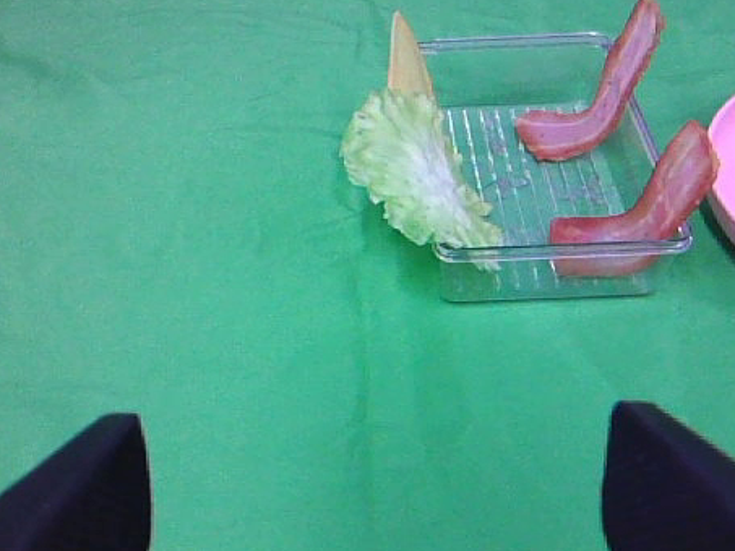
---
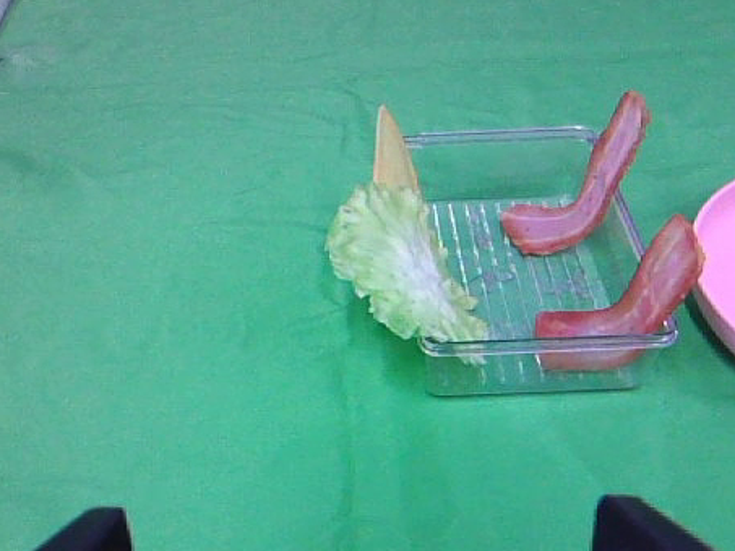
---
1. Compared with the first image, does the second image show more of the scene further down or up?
up
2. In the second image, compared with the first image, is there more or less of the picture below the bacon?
less
